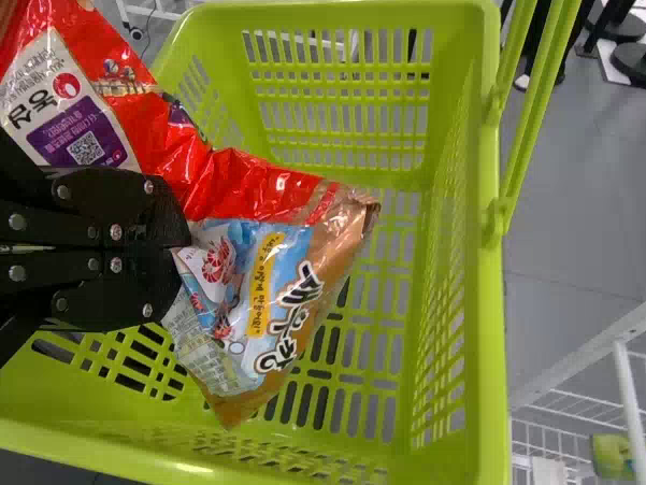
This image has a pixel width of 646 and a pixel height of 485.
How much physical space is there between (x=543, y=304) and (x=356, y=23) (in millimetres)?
1197

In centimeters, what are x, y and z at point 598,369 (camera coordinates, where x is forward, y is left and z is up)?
(115.1, -76.6, -35.4)

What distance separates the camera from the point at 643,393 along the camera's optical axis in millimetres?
1079

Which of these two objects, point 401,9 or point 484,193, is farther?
point 401,9

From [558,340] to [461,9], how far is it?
1.166 meters

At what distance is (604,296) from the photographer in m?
1.297

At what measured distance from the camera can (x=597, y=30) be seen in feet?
6.852

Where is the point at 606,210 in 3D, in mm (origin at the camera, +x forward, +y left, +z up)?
(1508, -1031, 118)

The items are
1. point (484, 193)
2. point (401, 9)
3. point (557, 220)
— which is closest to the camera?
point (484, 193)

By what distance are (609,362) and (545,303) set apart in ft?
0.749

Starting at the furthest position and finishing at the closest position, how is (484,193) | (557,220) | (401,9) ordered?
(557,220) > (401,9) > (484,193)

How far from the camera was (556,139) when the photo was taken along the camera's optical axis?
1.733m

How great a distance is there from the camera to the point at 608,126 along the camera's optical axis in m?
1.785

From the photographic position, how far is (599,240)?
1428 millimetres

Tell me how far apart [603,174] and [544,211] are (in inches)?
13.74

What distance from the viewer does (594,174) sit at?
1614 mm

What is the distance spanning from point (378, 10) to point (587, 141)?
1766 mm

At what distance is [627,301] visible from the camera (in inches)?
50.59

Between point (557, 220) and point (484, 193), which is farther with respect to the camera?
point (557, 220)

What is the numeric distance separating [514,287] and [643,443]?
100.0 cm

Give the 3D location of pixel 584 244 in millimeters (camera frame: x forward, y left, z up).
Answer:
(1419, -892, -7)

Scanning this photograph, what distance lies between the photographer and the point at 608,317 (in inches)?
49.33
